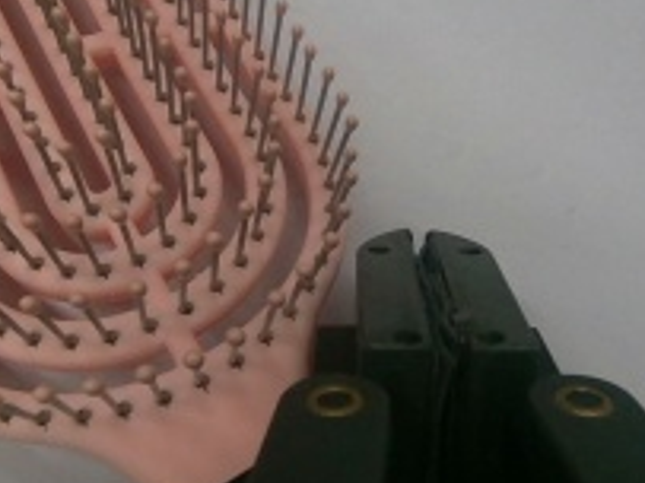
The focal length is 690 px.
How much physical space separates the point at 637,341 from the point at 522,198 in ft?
0.106

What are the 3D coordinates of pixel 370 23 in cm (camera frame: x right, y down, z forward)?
(1.0, -4.3, 13.8)

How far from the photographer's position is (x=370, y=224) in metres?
0.104

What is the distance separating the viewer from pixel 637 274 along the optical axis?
0.123 m

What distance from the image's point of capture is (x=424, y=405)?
74 millimetres

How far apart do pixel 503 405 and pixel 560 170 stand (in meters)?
0.070

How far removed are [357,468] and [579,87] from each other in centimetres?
10.5

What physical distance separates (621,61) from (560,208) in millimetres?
38

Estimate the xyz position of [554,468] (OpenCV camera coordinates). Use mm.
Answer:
(21, 21, 62)

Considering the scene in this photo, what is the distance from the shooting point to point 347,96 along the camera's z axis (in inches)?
5.14

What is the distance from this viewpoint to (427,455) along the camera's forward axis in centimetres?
7.5

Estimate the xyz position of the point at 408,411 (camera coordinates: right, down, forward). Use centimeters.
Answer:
(0.9, 1.8, 7.4)

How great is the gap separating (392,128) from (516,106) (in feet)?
0.085

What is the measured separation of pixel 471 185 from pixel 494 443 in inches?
2.45

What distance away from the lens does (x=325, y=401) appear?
7.1cm

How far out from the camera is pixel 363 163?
12.6 centimetres

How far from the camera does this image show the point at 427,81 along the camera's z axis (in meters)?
0.134

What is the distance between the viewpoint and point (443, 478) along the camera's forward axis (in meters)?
0.076
